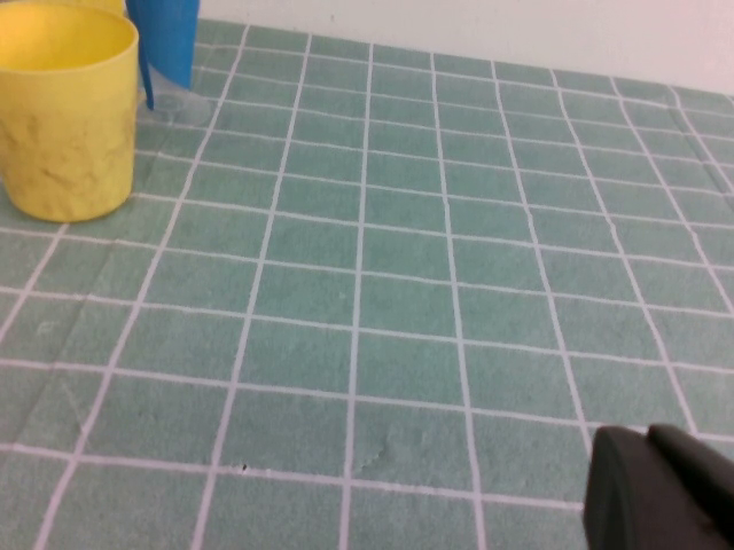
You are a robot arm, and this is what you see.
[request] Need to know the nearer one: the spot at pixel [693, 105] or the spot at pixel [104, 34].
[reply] the spot at pixel [104, 34]
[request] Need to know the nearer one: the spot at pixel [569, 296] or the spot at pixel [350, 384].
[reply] the spot at pixel [350, 384]
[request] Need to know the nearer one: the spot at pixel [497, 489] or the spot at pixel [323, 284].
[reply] the spot at pixel [497, 489]
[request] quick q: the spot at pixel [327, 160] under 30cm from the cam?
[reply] no
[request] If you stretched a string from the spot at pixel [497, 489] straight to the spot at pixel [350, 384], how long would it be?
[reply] 7.3cm
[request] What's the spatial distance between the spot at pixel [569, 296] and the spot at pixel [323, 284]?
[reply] 13.0cm
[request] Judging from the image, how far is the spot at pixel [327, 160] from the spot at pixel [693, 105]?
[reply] 33.7cm
